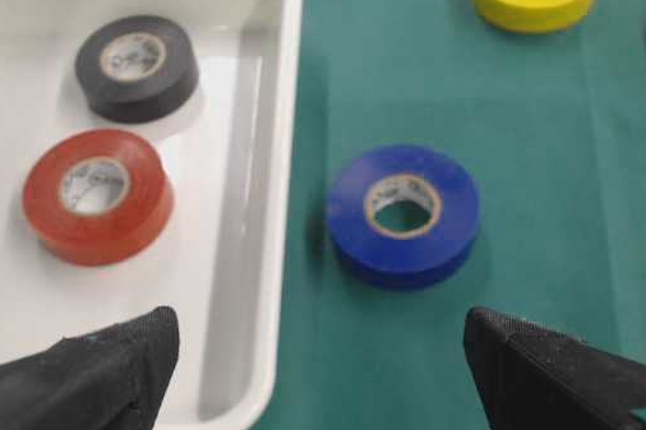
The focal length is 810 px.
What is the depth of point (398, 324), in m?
0.390
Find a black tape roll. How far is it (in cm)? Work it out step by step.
Position in the image: (135, 65)
Edges: (82, 87), (192, 51)
Apparent size = sqrt((192 - 82)**2 + (87 - 51)**2) = 116 px
True size ~ 6.5 cm
Depth = focal length * true size / apparent size = 810 * 6.5 / 116 = 45.4 cm
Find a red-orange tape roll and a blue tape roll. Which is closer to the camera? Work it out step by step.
Red-orange tape roll: at (98, 195), depth ~ 43.4 cm
Blue tape roll: at (414, 259), depth ~ 38.6 cm
Compare the depths: 38.6 < 43.4
Answer: blue tape roll
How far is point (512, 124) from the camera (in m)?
0.440
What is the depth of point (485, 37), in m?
0.471
